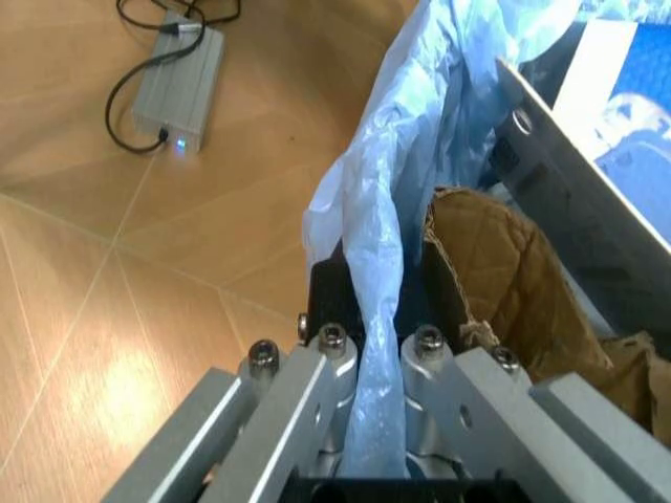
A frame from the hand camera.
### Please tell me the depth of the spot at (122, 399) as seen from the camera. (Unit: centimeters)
Somewhere near 55.8 cm.

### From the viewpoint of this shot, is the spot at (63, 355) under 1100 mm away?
yes

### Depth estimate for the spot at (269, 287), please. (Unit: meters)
Somewhere near 0.713 m.

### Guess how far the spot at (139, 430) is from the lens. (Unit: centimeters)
Approximately 55.4 cm.

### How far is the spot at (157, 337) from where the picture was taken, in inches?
23.9 in, roughly.

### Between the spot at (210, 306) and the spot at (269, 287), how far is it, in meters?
Close to 0.122 m.

